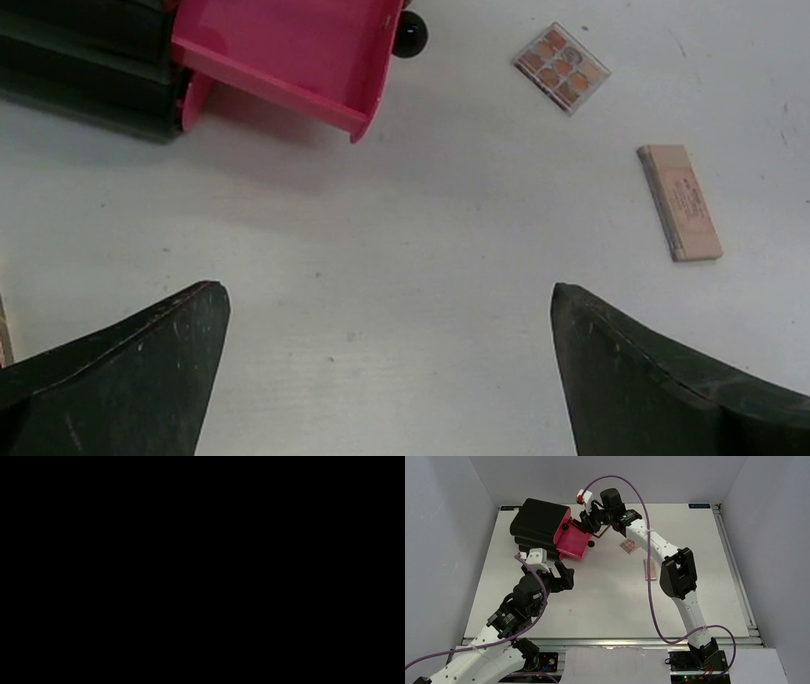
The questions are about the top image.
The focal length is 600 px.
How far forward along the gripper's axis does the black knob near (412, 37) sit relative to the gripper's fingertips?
About 25.8 cm
